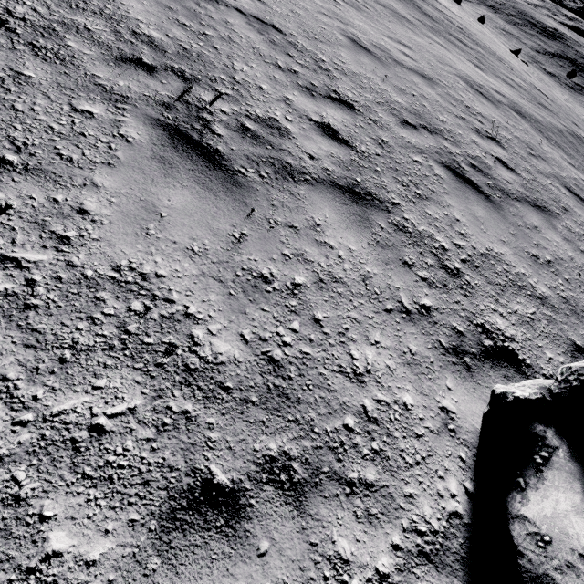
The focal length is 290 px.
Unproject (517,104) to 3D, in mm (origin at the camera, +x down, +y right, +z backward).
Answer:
(-6136, 7390, -9555)

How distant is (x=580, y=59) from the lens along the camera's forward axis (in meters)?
70.4

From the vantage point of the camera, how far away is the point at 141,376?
5.44 feet

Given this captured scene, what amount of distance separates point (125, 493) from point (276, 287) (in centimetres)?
150

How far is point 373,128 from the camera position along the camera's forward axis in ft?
14.5

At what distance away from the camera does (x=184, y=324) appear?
6.23 feet

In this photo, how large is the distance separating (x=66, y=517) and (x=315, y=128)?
166 inches

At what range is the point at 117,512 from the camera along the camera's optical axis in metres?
1.33

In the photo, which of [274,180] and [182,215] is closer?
[182,215]

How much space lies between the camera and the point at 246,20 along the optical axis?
4.84 m

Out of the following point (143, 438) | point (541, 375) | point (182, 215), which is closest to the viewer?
point (143, 438)

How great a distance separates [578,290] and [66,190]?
6.00m

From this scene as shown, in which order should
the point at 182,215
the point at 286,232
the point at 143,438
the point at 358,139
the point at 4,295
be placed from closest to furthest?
the point at 143,438 < the point at 4,295 < the point at 182,215 < the point at 286,232 < the point at 358,139

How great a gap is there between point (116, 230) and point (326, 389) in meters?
1.84

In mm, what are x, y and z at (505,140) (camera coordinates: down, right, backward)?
(-3492, 4918, -6711)

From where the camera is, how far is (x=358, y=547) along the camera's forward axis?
5.16 feet

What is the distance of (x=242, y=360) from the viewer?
75.0 inches

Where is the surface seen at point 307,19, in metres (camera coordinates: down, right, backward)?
(-5.60, 0.31, -6.00)

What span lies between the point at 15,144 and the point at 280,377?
255cm

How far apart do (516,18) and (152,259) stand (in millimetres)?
117286

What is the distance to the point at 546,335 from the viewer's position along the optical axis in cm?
323

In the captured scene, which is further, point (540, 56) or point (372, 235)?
point (540, 56)

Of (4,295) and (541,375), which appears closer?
(4,295)
